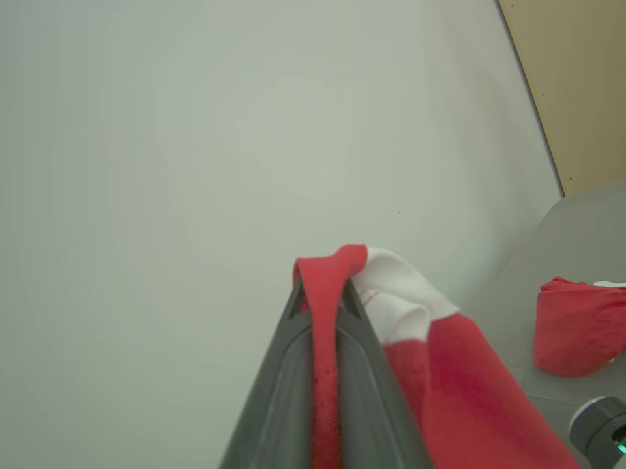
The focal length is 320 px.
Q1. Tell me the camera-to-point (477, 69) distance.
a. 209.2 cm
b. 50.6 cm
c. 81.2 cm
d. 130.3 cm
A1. d. 130.3 cm

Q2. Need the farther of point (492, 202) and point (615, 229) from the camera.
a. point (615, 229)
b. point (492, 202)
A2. b. point (492, 202)

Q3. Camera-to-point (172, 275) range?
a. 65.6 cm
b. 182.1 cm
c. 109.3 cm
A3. a. 65.6 cm

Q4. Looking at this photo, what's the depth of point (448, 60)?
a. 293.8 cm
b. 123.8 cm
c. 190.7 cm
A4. b. 123.8 cm

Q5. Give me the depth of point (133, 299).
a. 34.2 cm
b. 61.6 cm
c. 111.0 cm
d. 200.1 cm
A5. b. 61.6 cm

